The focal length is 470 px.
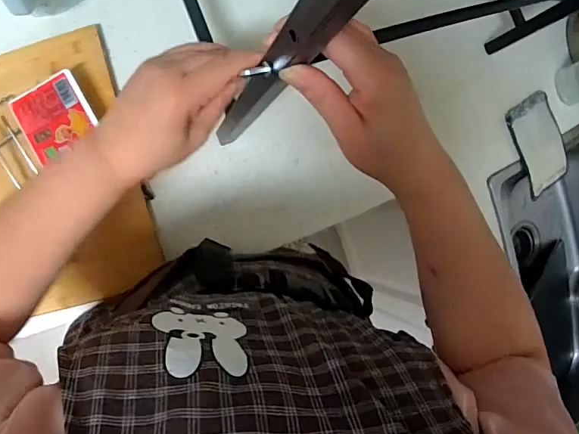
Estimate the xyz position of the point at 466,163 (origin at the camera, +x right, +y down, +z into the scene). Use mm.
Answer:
(290, -78, 709)

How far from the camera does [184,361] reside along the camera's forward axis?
0.870 ft

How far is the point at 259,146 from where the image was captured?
0.600 meters

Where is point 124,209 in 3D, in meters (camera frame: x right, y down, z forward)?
(-0.197, -0.008, 0.535)

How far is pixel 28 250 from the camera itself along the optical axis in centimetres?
29.3

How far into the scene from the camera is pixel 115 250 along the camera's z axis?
0.533 m

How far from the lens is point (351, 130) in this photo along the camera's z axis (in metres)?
0.294

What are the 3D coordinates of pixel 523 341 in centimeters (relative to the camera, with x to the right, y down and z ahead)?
(18.6, 9.7, 32.0)

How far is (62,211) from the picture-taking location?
0.303 meters

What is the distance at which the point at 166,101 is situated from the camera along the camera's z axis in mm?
289

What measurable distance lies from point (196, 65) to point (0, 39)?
0.424m

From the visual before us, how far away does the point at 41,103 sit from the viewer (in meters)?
0.480

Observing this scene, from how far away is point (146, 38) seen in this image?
1.866 feet
